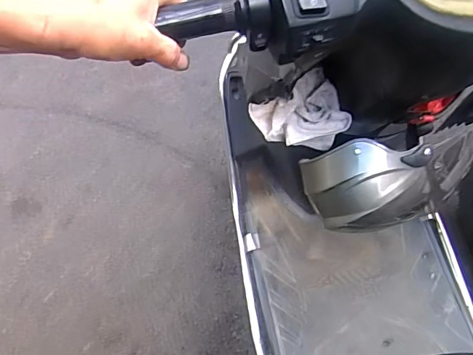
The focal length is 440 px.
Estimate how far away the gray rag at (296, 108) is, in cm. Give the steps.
Edges: (260, 131), (337, 91)
Actual span ≈ 14.2 cm
Apparent span = √((337 - 260)² + (131 - 91)²) = 87 px
Depth = focal length × actual span / apparent span = 440 × 14.2 / 87 = 71.8 cm
